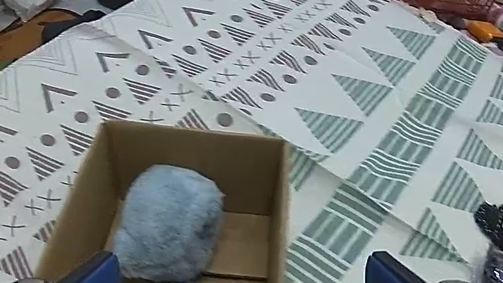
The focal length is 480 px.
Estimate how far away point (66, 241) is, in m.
0.310
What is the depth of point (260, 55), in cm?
59.3
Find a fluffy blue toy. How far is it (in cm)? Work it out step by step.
Location: (169, 231)
Edge pixels: (158, 281), (178, 167)
Size in the image = √((178 - 158)² + (281 - 167)²) = 116 px
Real size ≈ 8.6 cm
Depth = focal length · real size / size in the image = 480 · 8.6 / 116 = 35.6 cm
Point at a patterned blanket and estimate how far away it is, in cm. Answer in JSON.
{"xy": [407, 124], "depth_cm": 53.6}
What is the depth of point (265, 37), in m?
0.615
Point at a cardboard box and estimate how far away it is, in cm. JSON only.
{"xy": [243, 280], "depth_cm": 37.7}
